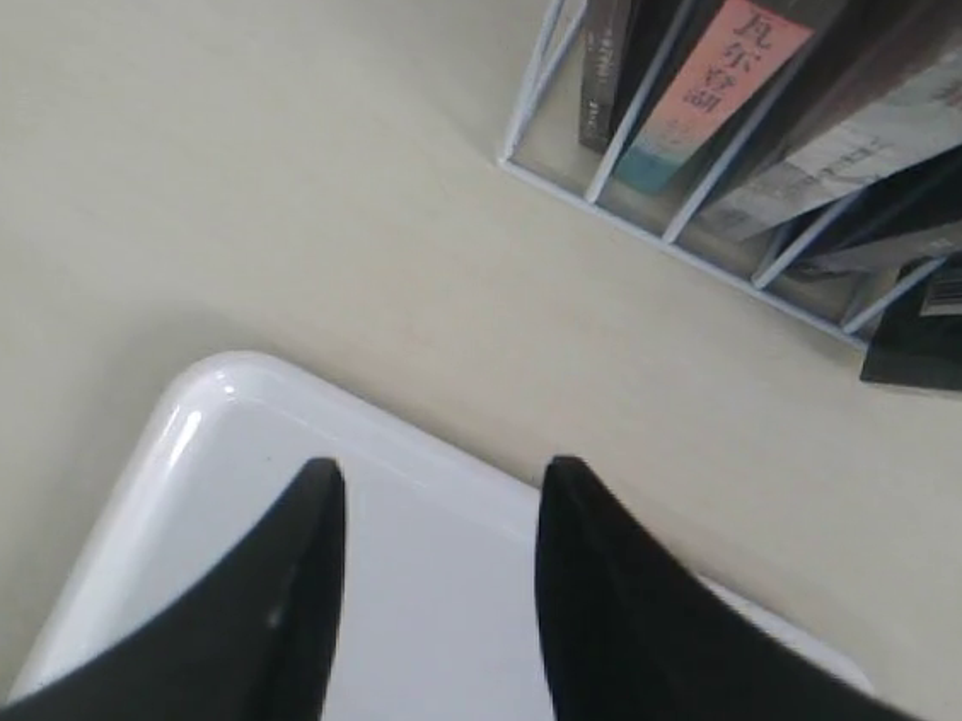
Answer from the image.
Operator: Which way is the rack seen at x=851, y=323, left or right of the gripper jaws?
A. right
B. left
Robot: A
Operator: Advance the TCP 30 centimeters along its approach direction: would it remain short of the rack seen at x=851, y=323?
A. No
B. Yes
Robot: A
